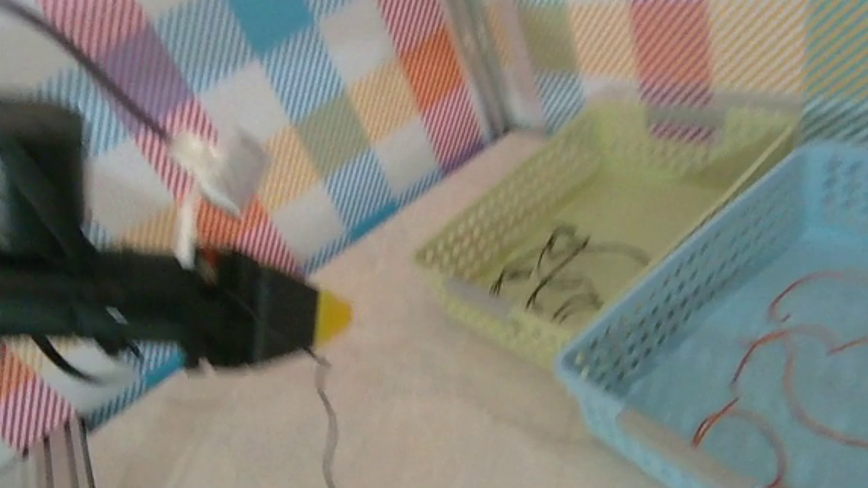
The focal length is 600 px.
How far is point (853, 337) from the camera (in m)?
0.415
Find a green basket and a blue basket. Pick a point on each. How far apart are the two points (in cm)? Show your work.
Green basket: pixel (633, 175), depth ~ 64.8 cm
Blue basket: pixel (721, 384), depth ~ 43.1 cm
Gap across the image ~ 20.7 cm
Depth gap = 64.8 - 43.1 = 21.7 cm
Total distance = sqrt(gap across the image**2 + depth gap**2) = sqrt(20.7**2 + 21.7**2) = 30.0 cm
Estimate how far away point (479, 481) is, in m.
0.459
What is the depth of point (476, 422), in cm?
50.1
